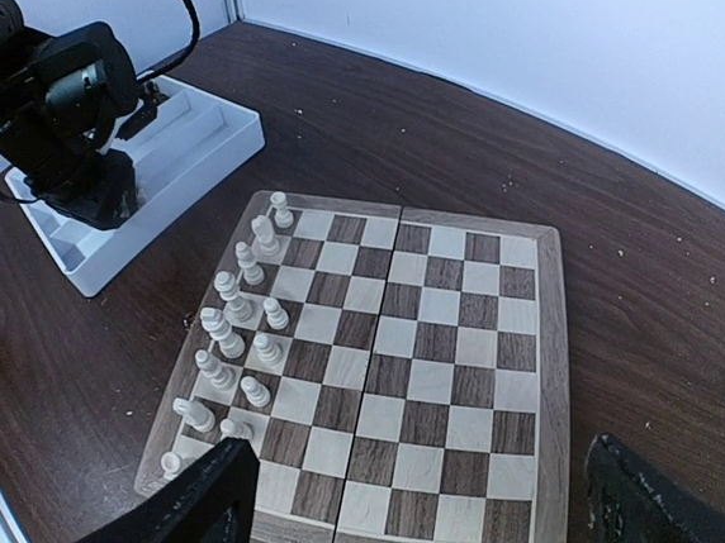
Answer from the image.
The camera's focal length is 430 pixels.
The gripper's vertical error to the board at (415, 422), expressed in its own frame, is 13.0 centimeters down.
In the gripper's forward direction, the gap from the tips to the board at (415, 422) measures 13.0 centimeters.
